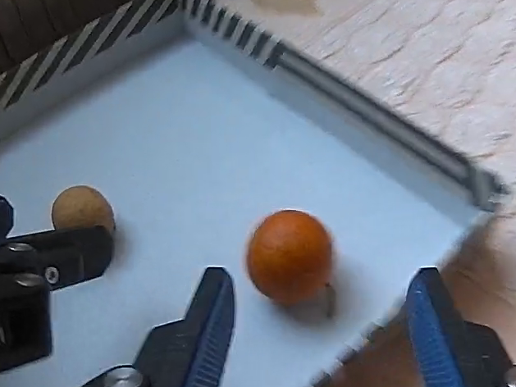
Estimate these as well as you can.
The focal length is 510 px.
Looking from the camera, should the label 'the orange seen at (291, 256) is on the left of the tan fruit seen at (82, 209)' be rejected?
yes
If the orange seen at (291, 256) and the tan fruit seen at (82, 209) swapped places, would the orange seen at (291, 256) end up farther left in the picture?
yes
